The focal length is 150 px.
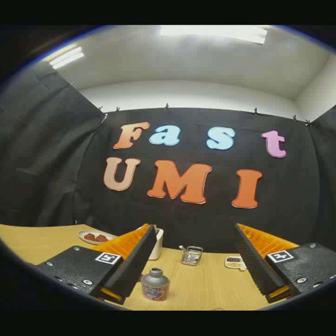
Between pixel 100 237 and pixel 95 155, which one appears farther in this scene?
pixel 95 155

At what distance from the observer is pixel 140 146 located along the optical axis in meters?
1.09

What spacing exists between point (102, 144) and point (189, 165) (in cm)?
74.6

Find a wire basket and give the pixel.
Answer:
(191, 255)

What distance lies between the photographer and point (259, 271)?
0.195 feet

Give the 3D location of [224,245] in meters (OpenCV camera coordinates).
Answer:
(0.328, 0.538, 0.759)

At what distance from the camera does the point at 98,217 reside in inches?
39.21

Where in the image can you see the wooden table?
(27,240)

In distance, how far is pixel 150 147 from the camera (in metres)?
1.07

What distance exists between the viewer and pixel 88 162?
3.539ft

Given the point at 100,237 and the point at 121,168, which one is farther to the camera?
the point at 121,168

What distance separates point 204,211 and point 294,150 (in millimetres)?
835

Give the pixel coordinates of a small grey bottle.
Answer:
(155, 284)

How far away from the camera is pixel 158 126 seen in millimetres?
1115

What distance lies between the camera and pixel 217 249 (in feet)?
2.50

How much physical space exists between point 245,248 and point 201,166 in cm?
86.7

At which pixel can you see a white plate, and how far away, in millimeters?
(95, 237), 743 millimeters

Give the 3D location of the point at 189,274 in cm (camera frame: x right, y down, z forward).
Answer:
(7.3, 52.0, 49.4)

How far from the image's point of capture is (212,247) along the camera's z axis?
77.5 cm

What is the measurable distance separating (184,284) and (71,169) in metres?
1.10

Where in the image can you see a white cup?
(158, 245)
